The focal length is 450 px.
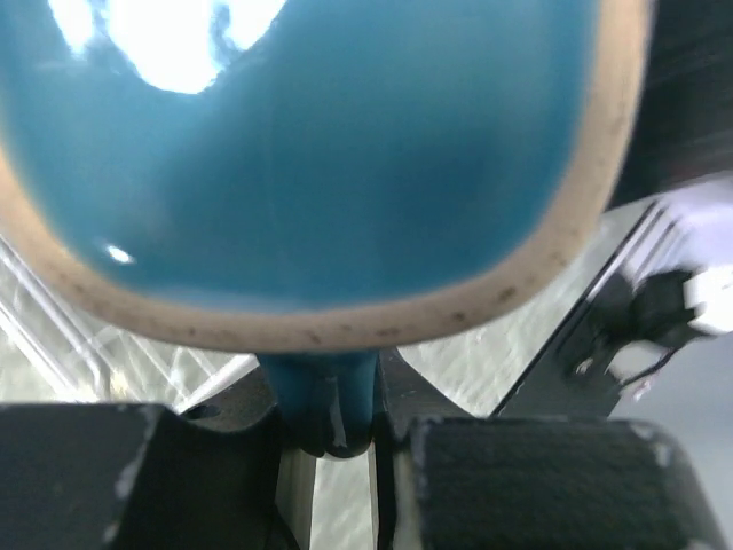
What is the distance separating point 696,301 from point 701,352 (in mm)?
290

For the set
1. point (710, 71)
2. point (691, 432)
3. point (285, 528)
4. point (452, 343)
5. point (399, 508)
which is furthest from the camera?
point (691, 432)

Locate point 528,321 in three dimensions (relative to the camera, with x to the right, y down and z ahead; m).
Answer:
(0.213, 0.056, 0.581)

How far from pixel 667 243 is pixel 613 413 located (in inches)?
12.71

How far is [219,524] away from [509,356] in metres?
0.545

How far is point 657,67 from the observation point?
17.5 cm

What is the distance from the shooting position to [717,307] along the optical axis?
46.7cm

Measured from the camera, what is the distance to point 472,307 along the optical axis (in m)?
0.064

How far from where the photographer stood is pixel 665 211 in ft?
2.488

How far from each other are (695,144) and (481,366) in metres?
0.395

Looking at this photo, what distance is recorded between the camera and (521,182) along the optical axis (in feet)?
0.208

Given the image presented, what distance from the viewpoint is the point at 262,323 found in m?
0.063

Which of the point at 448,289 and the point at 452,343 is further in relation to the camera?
the point at 452,343

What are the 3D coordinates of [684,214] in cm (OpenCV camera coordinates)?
(54.4, -10.7, 75.5)

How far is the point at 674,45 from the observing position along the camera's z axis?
170 millimetres

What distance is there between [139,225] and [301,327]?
2.7 centimetres

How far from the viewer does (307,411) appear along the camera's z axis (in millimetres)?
85

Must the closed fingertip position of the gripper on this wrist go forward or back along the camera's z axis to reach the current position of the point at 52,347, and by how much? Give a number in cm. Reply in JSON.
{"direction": "forward", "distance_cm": 22.5}

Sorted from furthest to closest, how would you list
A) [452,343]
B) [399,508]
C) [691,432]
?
[691,432] > [452,343] > [399,508]

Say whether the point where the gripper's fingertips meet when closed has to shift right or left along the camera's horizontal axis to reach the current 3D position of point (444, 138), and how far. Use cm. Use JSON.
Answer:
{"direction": "right", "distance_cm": 1.7}

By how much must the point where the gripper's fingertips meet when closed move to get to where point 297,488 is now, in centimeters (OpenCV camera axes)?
(-0.7, 2.1, -6.7)

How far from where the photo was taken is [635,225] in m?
0.723

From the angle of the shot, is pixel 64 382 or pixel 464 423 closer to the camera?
pixel 464 423

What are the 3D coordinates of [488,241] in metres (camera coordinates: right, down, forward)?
(0.018, -0.005, 0.064)

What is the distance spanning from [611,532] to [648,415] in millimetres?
725

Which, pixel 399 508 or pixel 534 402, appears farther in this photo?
pixel 534 402

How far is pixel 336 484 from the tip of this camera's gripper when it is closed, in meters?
0.342
